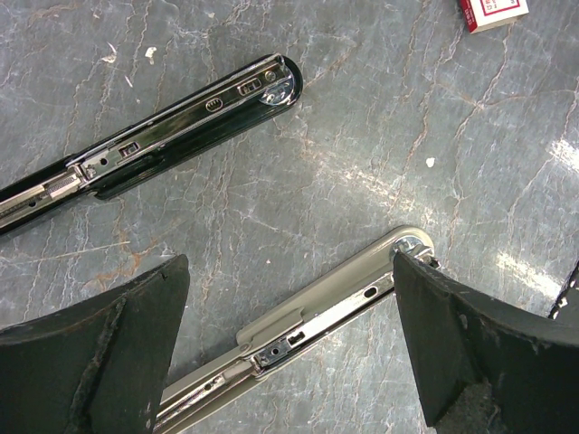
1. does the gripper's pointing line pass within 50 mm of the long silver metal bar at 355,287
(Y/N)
N
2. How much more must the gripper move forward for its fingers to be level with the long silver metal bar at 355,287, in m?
0.034
